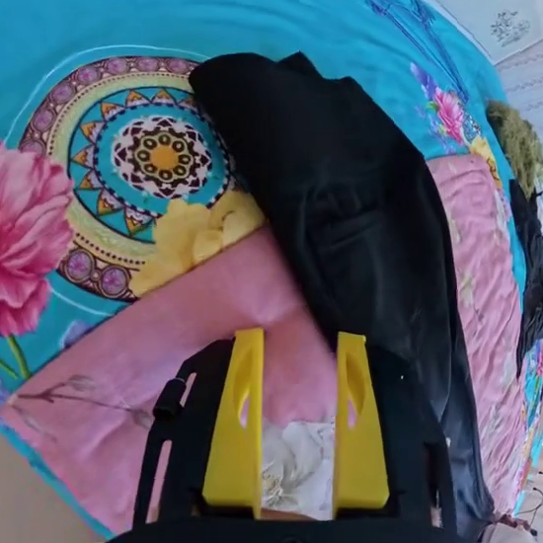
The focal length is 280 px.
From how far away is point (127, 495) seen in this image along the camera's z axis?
0.129 m

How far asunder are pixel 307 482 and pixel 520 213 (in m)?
0.987

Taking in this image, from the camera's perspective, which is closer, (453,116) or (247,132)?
(247,132)

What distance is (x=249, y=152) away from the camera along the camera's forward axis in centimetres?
19.7

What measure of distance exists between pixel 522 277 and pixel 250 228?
0.912m

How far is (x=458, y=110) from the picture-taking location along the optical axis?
0.512 meters

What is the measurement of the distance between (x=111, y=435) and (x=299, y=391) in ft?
0.427

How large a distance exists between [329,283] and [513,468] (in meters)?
1.149

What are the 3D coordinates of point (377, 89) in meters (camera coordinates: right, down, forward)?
(0.139, -0.266, 0.338)

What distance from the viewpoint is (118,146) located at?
0.168 metres

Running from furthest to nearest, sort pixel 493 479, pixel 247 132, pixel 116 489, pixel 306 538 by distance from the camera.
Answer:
pixel 493 479 > pixel 247 132 > pixel 116 489 > pixel 306 538

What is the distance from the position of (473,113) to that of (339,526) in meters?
0.986

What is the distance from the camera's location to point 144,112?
178mm

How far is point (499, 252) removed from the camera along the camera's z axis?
1.613ft

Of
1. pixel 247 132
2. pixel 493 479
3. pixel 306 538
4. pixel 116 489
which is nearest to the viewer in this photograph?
pixel 306 538

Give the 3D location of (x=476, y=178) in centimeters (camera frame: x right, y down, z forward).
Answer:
(43.2, -22.7, 49.3)

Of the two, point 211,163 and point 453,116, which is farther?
point 453,116

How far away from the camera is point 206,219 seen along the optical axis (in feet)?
0.619

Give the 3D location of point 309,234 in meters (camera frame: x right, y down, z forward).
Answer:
(0.028, -0.028, 0.207)

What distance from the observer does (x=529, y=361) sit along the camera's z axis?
70.0cm

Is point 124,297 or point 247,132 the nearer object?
point 124,297

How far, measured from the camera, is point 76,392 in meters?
0.129

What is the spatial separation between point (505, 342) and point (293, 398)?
0.618 metres
